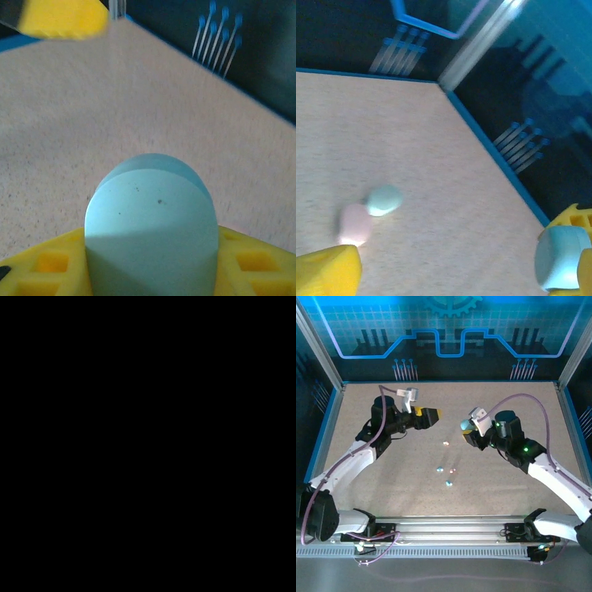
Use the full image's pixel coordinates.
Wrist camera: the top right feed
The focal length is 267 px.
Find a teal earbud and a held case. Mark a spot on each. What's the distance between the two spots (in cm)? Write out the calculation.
Teal earbud: at (385, 200), depth: about 40.9 cm
Held case: at (559, 258), depth: about 16.6 cm
Difference across the image: about 18.1 cm
Depth difference = 40.9 - 16.6 = 24.3 cm
Straight-line distance = sqrt(difference across the image^2 + depth difference^2) = sqrt(18.1^2 + 24.3^2) = 30.3 cm
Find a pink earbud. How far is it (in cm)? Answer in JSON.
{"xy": [354, 223], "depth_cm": 35.6}
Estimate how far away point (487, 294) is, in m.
0.458
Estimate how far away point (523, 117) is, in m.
0.760
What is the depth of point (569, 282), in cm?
17.0
